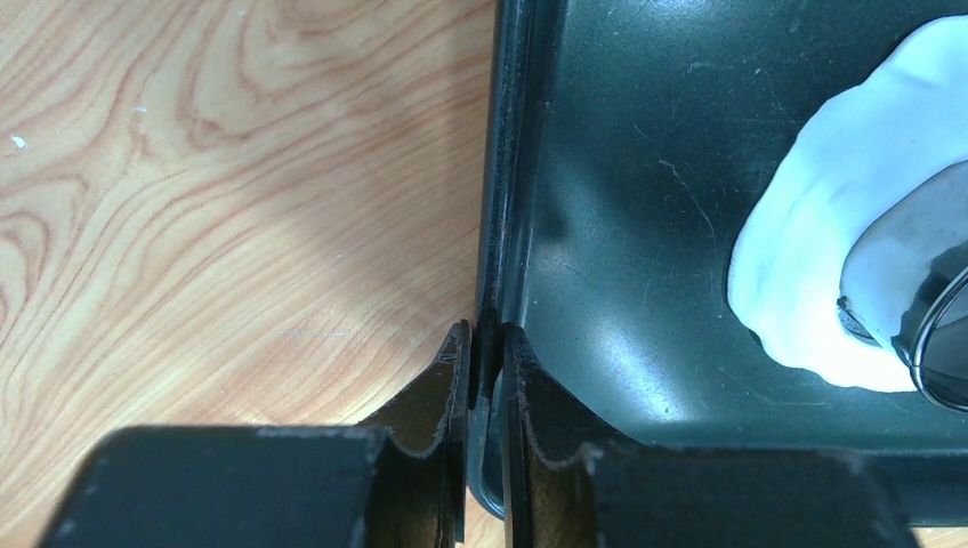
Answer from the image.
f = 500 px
### If the gripper needs to reach the dough, does it go left or right from the camera's viewpoint?
right

### Would the black tray at 660,94 be on the left or right hand side of a person facing the camera head-on?
left

### Judged from the camera's view, is the sentence 'the dough is not on the gripper's left' false or true?
true

### If a spotlight crossed the photo starting at the left edge, would it light the black tray at 660,94 before or after lighting the centre?
after

